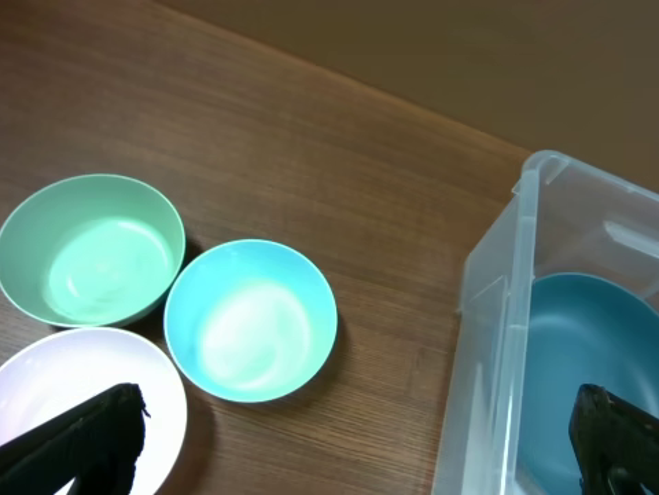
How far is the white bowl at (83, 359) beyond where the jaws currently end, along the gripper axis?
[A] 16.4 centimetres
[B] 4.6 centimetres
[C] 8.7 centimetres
[A]

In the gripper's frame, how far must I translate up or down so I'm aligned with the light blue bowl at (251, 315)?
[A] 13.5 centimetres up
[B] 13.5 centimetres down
[B]

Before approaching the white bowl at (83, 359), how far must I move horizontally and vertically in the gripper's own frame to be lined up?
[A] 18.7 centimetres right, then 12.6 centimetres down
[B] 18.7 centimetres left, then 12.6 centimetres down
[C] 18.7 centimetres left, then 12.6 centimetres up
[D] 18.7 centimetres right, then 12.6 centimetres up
[B]

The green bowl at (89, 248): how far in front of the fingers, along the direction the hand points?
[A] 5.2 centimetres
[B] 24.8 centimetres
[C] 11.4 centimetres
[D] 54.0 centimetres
[B]

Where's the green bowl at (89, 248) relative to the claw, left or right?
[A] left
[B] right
[A]

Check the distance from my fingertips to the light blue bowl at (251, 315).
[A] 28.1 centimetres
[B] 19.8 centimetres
[A]

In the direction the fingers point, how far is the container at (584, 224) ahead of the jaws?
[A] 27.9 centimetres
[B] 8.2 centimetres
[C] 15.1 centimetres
[A]

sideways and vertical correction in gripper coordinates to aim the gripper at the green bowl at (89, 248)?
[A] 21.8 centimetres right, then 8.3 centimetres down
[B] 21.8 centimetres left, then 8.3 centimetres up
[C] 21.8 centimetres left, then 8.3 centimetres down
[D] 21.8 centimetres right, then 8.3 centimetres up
[C]

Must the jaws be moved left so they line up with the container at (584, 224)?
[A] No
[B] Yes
[A]

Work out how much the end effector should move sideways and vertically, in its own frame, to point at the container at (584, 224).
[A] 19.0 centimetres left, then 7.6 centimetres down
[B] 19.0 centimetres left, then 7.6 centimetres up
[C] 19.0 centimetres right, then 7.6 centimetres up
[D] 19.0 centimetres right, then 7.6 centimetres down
[D]

